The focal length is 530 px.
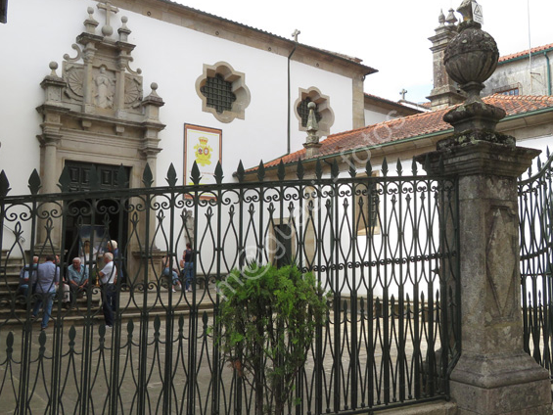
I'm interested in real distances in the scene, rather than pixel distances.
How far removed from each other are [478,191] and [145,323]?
8.94ft

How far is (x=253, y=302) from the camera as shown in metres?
3.01

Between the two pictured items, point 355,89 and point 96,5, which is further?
point 355,89

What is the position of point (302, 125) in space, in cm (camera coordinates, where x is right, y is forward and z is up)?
(103, 2023, 314)

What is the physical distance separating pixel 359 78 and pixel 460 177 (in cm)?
1858

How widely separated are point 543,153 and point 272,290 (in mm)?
9319

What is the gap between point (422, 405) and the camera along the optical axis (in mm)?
4080

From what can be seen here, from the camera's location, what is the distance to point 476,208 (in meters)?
4.17

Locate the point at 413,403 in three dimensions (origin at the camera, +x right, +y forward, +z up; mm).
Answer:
(1083, 4077, -1552)

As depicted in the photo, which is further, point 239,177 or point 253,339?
point 239,177

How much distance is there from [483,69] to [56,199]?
3.49 m

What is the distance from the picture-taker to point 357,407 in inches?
159

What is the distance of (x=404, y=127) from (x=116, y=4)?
9350 mm

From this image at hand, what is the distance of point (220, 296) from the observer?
3.64m

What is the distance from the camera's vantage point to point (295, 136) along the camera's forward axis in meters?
19.9

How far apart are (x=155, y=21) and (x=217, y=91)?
2.94 meters

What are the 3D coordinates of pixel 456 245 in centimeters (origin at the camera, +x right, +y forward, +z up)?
(151, 431, -32)

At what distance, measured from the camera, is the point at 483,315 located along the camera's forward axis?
4.05m

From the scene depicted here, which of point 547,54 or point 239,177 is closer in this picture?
point 239,177

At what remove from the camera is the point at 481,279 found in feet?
13.4

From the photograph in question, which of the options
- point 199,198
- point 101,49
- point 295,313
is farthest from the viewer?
point 101,49

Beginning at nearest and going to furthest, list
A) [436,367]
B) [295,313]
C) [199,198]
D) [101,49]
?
[295,313], [199,198], [436,367], [101,49]

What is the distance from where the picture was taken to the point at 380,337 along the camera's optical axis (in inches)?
161
